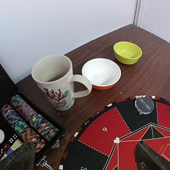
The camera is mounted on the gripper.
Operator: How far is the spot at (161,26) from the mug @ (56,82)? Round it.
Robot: 30 inches
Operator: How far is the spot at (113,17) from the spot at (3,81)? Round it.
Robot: 23 inches
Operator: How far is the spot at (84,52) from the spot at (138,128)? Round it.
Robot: 14 inches
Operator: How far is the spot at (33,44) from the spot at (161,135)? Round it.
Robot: 20 inches
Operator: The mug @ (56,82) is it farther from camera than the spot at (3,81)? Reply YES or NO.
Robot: NO
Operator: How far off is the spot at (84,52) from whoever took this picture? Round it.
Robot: 20 inches
